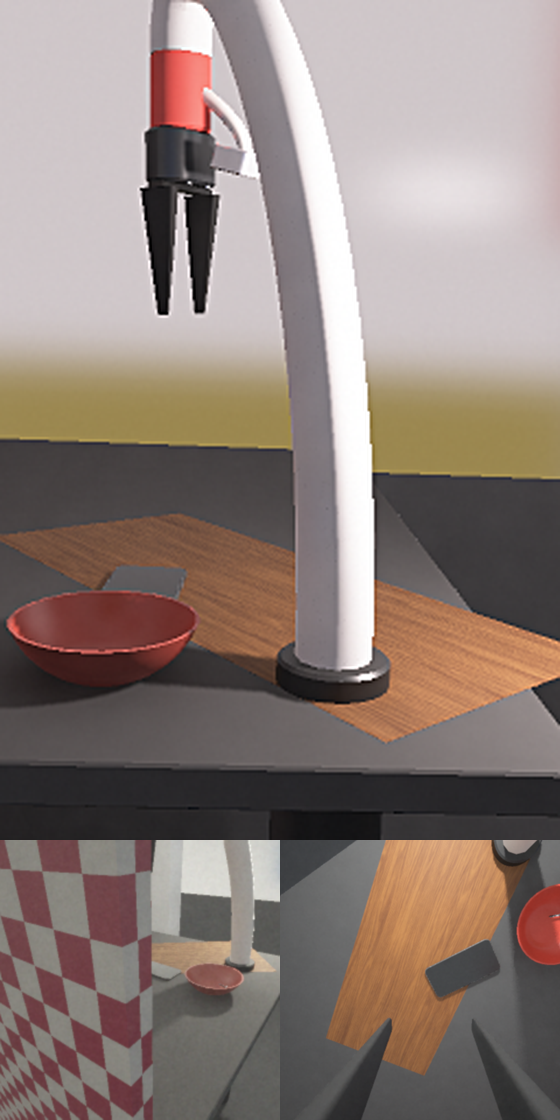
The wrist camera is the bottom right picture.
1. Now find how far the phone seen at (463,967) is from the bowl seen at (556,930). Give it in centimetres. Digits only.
21.2
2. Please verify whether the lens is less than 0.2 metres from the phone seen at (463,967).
no
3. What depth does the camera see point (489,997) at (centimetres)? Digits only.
42.1
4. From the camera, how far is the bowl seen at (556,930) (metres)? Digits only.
0.369
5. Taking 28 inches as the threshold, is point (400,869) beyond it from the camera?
no
